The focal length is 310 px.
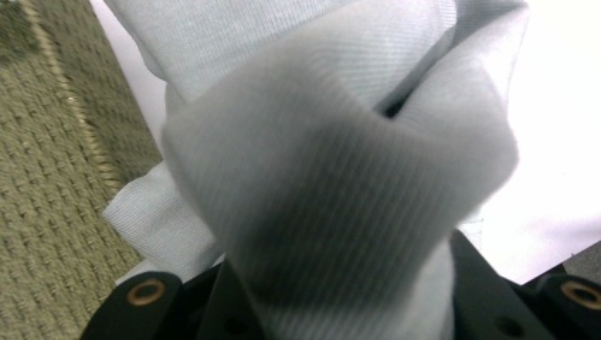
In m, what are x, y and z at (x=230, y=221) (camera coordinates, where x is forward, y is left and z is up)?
(0.069, 0.016, -0.012)

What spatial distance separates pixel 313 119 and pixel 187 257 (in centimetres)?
8.1

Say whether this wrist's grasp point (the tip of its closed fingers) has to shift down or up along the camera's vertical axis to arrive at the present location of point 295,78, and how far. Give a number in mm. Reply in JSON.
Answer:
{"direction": "up", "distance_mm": 29}

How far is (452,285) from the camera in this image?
6.3 cm

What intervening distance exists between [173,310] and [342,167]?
0.047m

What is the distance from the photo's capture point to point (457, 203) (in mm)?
64

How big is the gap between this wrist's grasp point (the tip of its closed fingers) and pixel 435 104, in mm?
49

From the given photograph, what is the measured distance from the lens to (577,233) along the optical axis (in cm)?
33.5

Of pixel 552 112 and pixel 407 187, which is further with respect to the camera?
pixel 552 112

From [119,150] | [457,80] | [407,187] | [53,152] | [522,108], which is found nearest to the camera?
[407,187]

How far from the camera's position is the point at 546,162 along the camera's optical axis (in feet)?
1.090

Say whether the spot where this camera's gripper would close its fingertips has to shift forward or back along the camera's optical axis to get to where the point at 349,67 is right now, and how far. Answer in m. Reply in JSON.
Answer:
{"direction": "back", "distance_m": 0.037}

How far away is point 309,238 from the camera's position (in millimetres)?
64

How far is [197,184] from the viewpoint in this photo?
7.1 cm

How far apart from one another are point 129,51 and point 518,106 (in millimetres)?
399

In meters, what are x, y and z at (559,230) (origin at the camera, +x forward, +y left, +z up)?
(0.332, -0.281, -0.065)

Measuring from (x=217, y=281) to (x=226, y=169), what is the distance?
0.085ft

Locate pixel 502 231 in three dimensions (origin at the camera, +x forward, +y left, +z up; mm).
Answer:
(322, -212, -65)

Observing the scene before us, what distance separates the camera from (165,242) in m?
0.119

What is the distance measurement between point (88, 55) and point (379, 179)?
240 mm

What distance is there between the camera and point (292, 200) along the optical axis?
2.59 inches

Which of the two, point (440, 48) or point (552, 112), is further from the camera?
point (552, 112)

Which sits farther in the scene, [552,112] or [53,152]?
[552,112]

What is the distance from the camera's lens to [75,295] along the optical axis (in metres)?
0.258

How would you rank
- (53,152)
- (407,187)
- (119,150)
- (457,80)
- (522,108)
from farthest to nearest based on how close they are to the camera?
(522,108) → (53,152) → (119,150) → (457,80) → (407,187)

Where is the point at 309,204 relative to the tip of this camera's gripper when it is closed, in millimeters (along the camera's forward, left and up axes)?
(-49, 8, 0)

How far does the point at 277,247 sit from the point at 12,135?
309 millimetres
